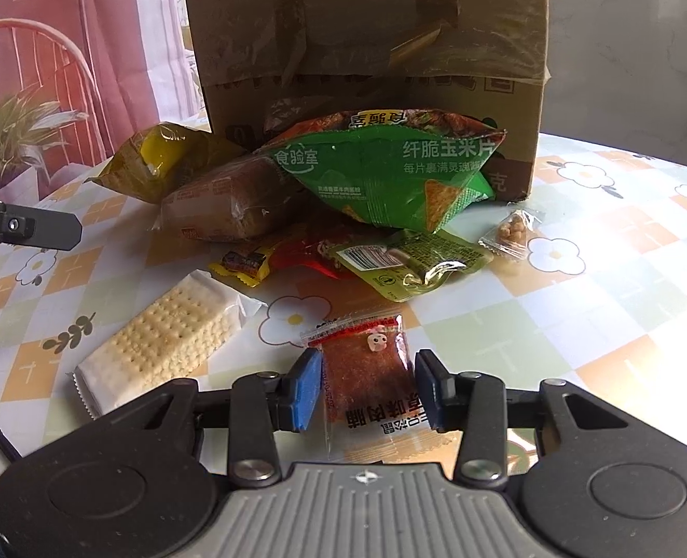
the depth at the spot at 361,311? approx. 20.7 centimeters
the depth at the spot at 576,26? approx. 96.3 centimeters
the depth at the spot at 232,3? approx. 24.7 centimeters
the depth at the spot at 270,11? approx. 24.2 centimeters
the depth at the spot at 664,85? approx. 92.0 centimeters
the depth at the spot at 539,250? approx. 22.7 centimeters
